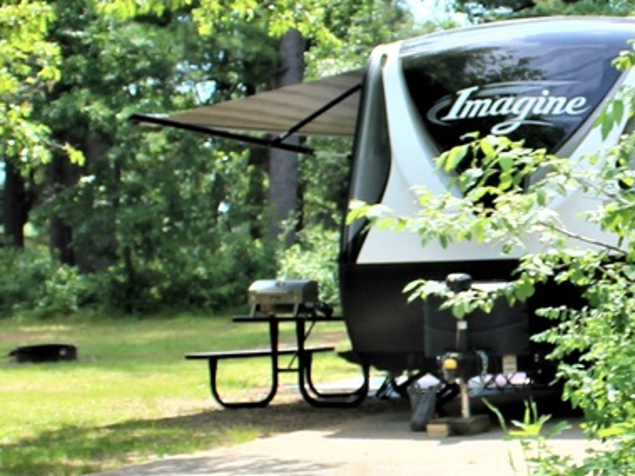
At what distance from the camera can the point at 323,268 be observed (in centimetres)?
2683

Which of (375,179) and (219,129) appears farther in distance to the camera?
(219,129)

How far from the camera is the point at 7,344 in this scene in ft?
91.1

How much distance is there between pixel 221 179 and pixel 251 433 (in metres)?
32.9

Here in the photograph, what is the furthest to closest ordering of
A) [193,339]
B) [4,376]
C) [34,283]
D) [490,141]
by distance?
[34,283], [193,339], [4,376], [490,141]

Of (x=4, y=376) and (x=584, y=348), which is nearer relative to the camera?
(x=584, y=348)

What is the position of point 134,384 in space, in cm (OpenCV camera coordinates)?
(-198, 160, 1794)

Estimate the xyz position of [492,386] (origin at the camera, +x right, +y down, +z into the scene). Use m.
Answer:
(1.30, 1.11, 11.93)

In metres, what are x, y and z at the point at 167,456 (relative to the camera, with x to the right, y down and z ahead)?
(-1.04, 1.54, 11.58)

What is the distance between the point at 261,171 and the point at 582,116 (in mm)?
35312

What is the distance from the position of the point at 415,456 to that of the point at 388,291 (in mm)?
1903

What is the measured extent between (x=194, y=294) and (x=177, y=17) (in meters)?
6.01

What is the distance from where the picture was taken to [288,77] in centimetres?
3332

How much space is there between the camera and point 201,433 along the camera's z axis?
12848 millimetres

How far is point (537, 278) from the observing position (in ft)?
19.9

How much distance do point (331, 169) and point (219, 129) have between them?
27526 mm

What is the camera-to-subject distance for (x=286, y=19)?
14.4m

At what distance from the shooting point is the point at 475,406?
1319cm

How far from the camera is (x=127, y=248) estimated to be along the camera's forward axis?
37067 mm

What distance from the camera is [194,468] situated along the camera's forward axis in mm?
10891

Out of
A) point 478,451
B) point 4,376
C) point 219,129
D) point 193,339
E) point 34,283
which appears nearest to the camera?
point 478,451

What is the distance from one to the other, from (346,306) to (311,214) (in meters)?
35.7
